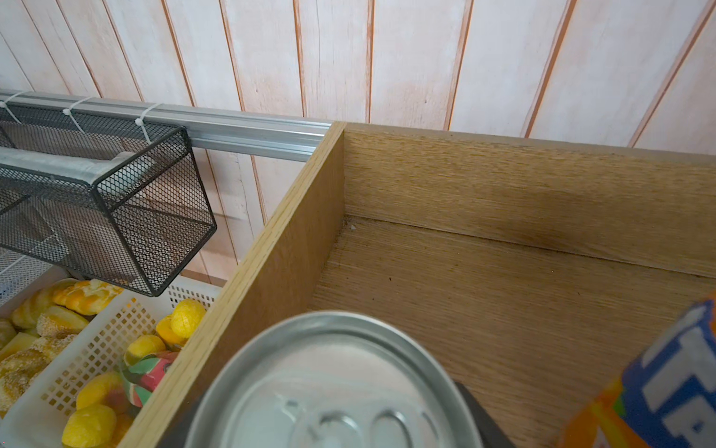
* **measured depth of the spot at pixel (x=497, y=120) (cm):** 29.3
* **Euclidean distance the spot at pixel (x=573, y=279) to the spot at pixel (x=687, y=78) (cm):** 15.6
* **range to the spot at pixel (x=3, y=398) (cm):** 37.4
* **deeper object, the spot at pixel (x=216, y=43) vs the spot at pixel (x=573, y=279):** spot at pixel (x=216, y=43)
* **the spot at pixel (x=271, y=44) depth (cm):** 29.5
